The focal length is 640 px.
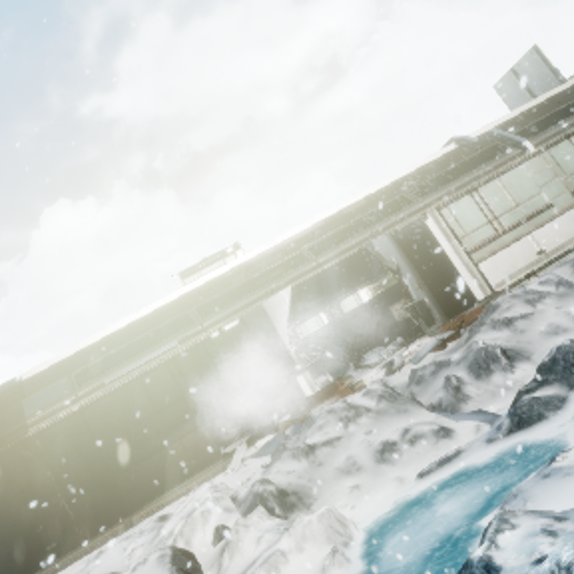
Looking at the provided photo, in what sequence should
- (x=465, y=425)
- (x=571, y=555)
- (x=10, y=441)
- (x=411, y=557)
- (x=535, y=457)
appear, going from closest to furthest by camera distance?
(x=571, y=555)
(x=411, y=557)
(x=535, y=457)
(x=465, y=425)
(x=10, y=441)

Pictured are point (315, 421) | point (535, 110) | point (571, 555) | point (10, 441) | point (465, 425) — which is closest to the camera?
point (571, 555)

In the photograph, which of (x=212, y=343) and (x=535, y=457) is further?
(x=212, y=343)

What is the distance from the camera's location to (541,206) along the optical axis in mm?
18636

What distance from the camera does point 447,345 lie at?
15.8 meters

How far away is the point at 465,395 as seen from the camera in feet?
39.8

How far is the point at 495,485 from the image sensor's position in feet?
31.0

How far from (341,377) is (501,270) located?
546cm

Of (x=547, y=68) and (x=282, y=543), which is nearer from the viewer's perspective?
(x=282, y=543)

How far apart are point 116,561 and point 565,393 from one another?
27.0 ft

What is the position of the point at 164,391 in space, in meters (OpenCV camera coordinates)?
(-3.10, 2.50, 15.88)

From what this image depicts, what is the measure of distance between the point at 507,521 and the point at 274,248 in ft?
46.0

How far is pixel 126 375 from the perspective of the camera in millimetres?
16125

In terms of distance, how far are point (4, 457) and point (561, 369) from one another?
11927mm

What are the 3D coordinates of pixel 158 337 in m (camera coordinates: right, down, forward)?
(-4.43, 1.63, 21.45)

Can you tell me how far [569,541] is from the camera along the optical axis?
594 centimetres

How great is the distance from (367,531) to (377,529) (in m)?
0.14

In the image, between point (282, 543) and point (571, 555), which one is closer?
point (571, 555)

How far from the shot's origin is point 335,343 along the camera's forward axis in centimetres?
2558

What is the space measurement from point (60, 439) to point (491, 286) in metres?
11.7

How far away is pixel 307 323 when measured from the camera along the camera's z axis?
2551cm

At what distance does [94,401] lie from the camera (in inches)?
612

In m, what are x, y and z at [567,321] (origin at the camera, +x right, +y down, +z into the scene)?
(5.20, 0.55, 13.14)
